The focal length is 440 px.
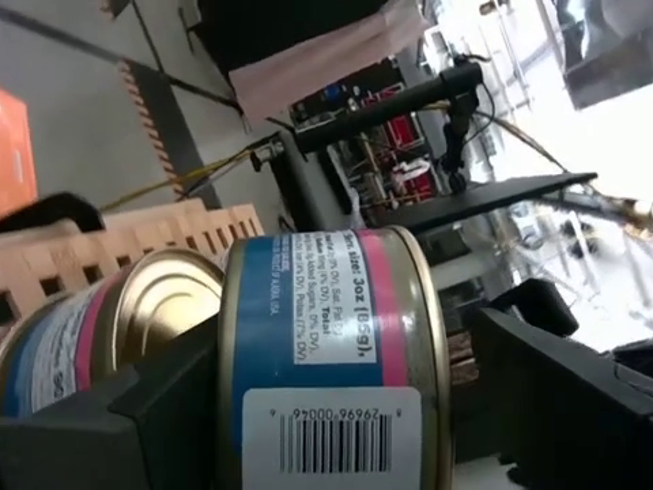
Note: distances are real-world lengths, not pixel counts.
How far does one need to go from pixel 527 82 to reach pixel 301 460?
4.459 meters

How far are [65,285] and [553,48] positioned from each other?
4297 mm

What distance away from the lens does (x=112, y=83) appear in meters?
2.167

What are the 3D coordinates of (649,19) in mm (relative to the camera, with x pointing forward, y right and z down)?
(2609, 1901, -1325)

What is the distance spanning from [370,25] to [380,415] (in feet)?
12.830

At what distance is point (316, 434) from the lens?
0.251 ft

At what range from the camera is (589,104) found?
3404 mm

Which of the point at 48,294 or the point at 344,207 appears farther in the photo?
the point at 344,207

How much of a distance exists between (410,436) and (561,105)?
4322mm

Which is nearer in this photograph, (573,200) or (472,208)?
(472,208)

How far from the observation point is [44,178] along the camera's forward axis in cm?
153.6

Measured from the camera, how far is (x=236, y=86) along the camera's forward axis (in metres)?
3.649

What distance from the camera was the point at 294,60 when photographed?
3611 mm

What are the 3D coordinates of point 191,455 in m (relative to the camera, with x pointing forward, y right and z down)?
(0.074, -0.023, 0.036)

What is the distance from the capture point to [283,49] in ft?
11.838

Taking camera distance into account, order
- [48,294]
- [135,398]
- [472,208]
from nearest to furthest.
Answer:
[135,398] → [48,294] → [472,208]

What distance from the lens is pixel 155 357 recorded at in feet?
0.250
